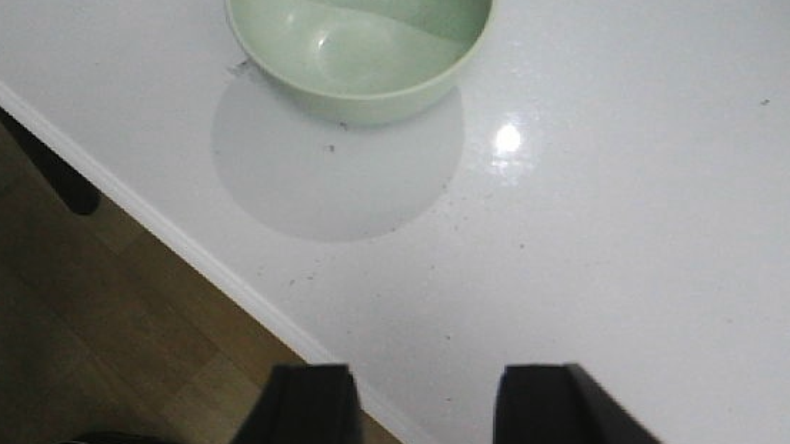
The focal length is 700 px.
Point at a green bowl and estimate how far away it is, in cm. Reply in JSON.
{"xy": [360, 2], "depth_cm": 40.7}
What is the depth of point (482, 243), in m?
0.358
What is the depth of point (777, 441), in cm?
32.0
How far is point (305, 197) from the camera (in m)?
0.366
